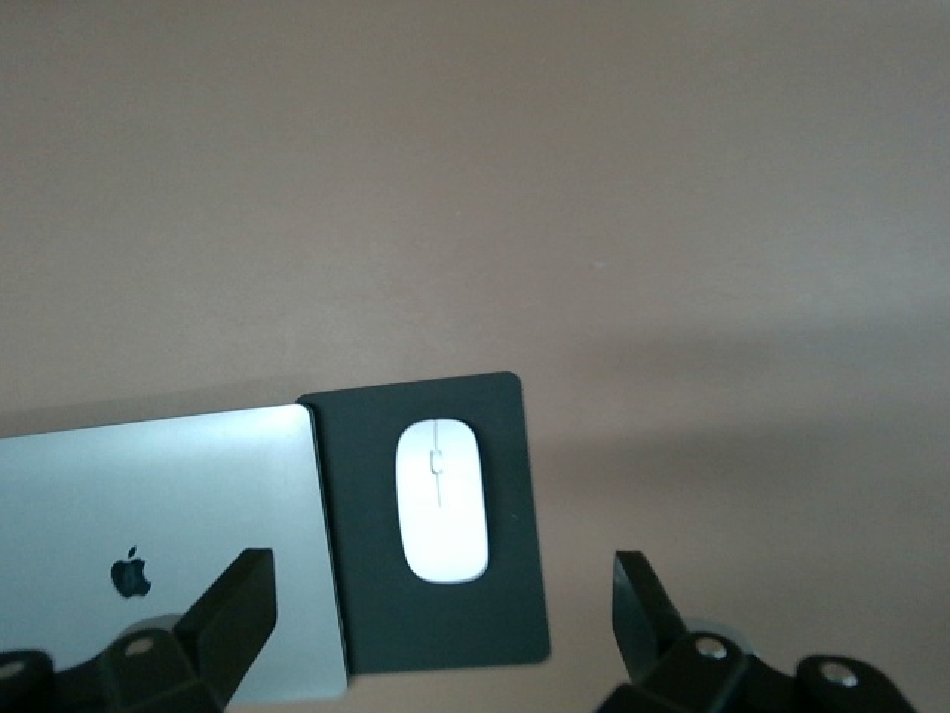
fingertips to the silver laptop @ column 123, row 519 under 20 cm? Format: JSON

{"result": false}

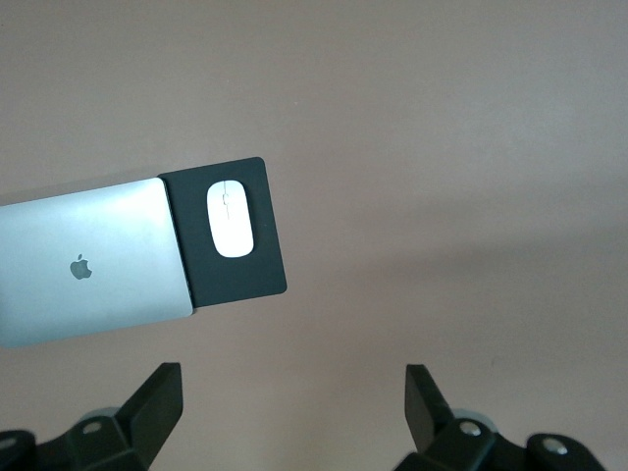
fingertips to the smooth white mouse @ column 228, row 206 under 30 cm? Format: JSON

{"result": false}

